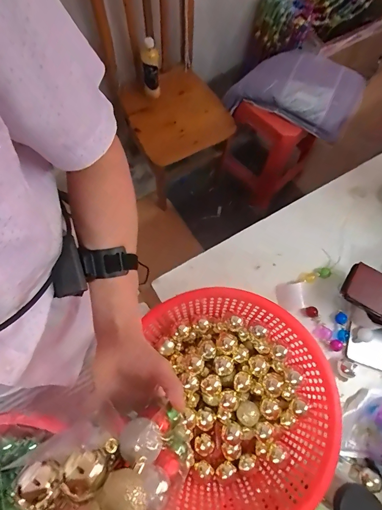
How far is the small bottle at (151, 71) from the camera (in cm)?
113.1
